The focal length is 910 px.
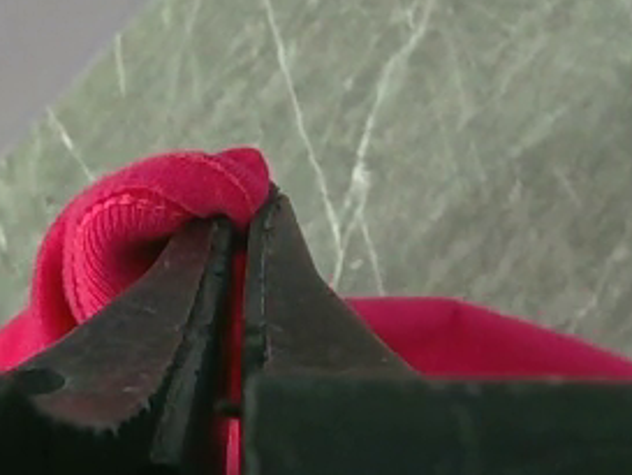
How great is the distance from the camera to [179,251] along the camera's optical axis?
11.8 centimetres

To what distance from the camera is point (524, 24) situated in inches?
20.92

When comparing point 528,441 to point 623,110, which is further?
point 623,110

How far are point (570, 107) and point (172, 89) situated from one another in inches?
12.39

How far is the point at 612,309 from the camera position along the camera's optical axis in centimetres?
46.7

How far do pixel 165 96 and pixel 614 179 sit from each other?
351mm

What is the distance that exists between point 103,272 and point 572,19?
1.436ft

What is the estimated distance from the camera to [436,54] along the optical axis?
561 mm

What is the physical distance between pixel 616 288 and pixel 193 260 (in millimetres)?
392

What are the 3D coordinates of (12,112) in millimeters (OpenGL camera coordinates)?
(-261, 107, -767)

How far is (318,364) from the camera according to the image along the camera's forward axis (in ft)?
0.271

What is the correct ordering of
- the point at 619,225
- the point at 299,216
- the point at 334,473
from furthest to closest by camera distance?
the point at 299,216 → the point at 619,225 → the point at 334,473

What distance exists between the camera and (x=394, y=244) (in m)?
0.546

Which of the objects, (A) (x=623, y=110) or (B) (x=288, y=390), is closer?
(B) (x=288, y=390)

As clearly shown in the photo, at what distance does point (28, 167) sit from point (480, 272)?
0.426m

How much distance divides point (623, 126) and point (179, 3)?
0.375 m

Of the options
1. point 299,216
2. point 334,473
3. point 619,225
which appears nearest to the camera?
point 334,473

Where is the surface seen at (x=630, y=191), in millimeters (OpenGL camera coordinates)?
(161, 25, -474)

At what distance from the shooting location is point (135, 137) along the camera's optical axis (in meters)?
0.698

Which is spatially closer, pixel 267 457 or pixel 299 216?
pixel 267 457

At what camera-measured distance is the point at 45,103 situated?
772 mm

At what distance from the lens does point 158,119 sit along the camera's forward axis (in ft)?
2.261

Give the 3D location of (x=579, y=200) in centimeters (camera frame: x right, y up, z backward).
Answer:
(13.9, 2.0, -48.8)
